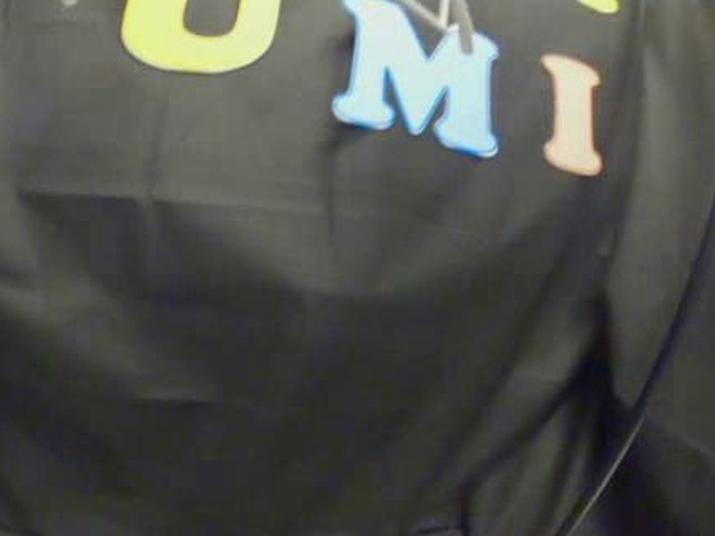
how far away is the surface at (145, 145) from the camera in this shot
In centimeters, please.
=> approximately 82.8 cm
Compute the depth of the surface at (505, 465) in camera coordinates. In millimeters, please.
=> approximately 1195 mm
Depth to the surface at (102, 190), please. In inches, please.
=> approximately 32.3 in
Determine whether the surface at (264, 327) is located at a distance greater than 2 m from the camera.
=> nope
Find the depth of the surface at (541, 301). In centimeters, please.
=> approximately 109.2 cm
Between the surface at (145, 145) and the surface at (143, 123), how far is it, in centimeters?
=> approximately 4.4 cm
